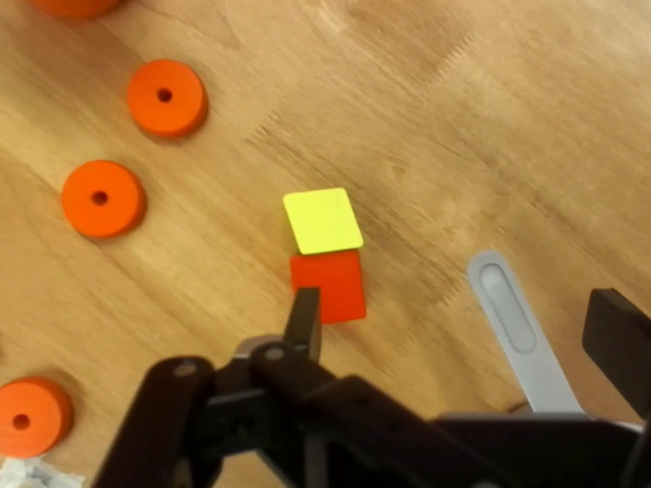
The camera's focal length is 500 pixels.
Out of point 392,446 and the orange block @ 343,287, which one is the farther away? Answer in a sentence. -> It's the orange block @ 343,287.
Give the depth of the yellow block @ 323,221 relative to the camera. Use centimeters. Tell me briefly. -> 22.5 cm, roughly.
Say whether point 253,407 is located less than 20 cm from the camera that shot this. (Y/N) -> Y
How far is point 424,255 from where the picture was taken? Use centimeters. Tell me briefly. -> Close to 26.0 cm.
